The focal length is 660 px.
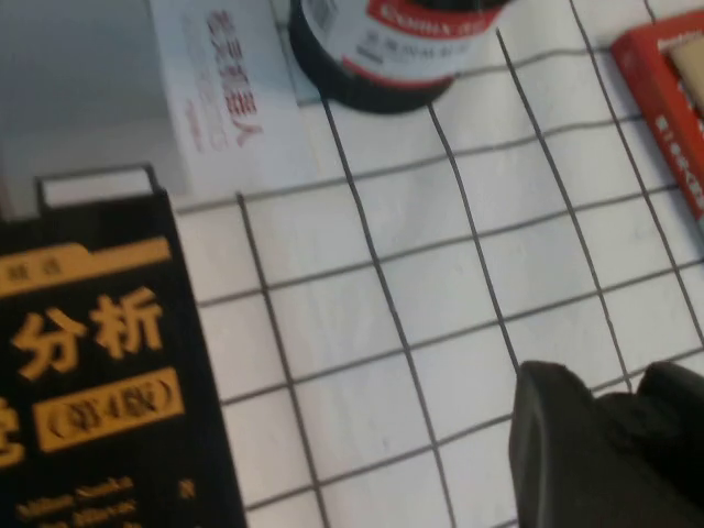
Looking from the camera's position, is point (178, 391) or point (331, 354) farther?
point (331, 354)

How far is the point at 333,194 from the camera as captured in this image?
0.276 metres

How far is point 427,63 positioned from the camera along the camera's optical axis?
25.8cm

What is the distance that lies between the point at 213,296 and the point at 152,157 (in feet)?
0.195

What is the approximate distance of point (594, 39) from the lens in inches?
13.20

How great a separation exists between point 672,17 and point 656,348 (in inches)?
6.94

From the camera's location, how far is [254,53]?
0.941 feet

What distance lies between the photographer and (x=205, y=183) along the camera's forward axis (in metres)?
0.263

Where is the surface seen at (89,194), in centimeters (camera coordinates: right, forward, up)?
(-9.6, 25.2, 2.9)

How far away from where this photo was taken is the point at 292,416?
0.257 meters

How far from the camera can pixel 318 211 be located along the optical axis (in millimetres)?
272

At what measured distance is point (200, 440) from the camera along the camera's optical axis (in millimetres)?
208

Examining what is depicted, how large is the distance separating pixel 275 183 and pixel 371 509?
13.4cm

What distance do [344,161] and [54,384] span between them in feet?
0.466

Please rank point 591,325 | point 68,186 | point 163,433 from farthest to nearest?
point 591,325, point 68,186, point 163,433

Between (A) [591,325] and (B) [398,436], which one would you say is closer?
(B) [398,436]

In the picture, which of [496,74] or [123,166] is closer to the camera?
[123,166]

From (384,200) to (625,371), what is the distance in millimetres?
134

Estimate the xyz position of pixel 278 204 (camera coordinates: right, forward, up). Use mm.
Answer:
(-27, 268, 28)

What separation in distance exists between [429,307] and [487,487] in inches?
3.02

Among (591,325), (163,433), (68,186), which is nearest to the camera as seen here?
(163,433)

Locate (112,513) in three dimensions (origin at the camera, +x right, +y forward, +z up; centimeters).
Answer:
(-6.8, 19.6, -7.0)

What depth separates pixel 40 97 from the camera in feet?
0.844
